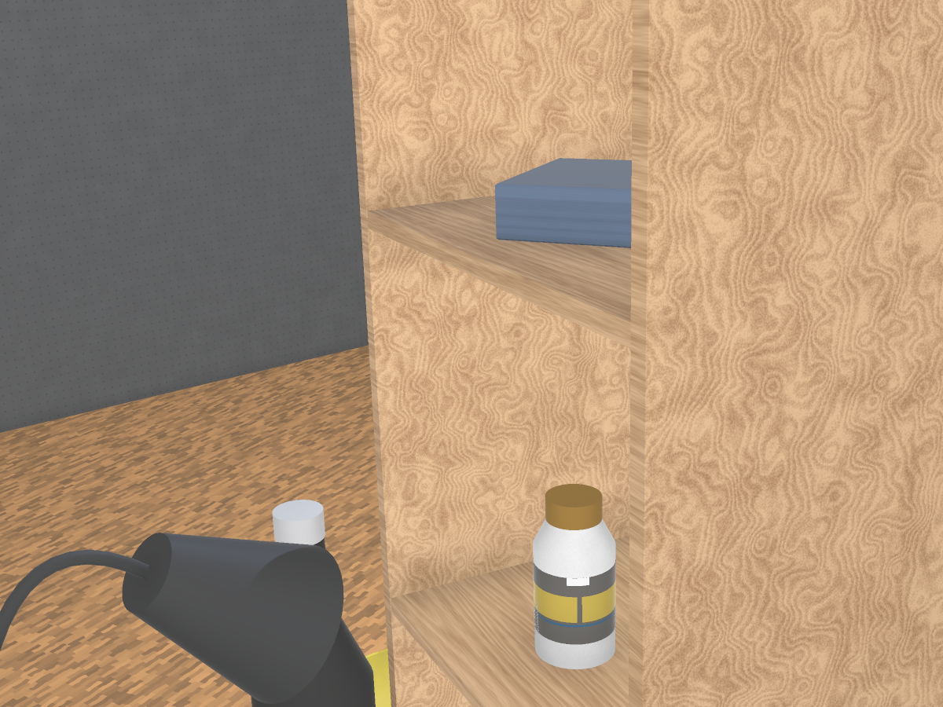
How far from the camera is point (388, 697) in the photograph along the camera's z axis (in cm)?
103.1

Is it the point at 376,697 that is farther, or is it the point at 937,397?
the point at 376,697

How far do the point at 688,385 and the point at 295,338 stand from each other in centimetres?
366.8

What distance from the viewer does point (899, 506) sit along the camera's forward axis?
49.9cm

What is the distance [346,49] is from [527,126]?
3374 millimetres

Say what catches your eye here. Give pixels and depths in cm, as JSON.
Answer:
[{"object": "bottle", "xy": [574, 580], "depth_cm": 62.5}]

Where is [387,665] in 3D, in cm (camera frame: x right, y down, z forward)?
(-7.3, 27.1, 104.3)

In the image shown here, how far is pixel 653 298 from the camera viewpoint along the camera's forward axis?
1.367ft

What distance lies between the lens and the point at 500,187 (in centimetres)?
56.0

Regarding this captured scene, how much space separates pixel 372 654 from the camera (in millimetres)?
1039

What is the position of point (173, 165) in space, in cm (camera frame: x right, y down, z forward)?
(-90.4, -57.0, 364.8)

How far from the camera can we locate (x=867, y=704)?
1.715ft

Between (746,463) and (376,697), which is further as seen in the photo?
(376,697)

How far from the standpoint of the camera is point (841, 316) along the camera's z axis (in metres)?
0.458

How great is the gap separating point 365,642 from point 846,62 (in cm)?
204.6

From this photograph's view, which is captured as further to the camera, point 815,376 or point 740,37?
point 815,376

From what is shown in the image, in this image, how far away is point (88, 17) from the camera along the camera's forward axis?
340.1 centimetres

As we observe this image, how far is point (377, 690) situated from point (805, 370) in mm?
673
